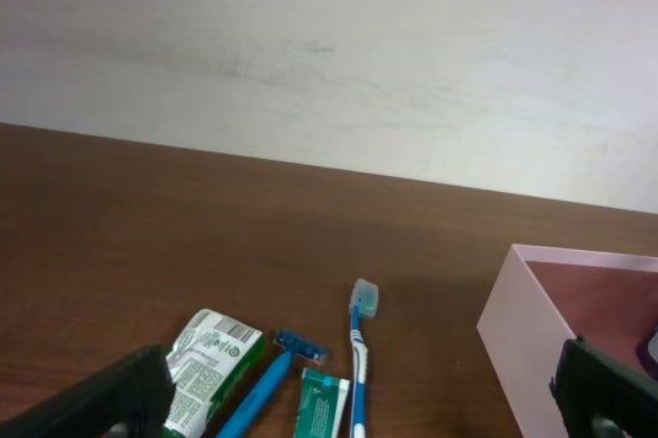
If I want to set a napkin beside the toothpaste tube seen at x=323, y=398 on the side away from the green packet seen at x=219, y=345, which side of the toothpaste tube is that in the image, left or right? right
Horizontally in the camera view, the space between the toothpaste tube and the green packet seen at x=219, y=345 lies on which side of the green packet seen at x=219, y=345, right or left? right
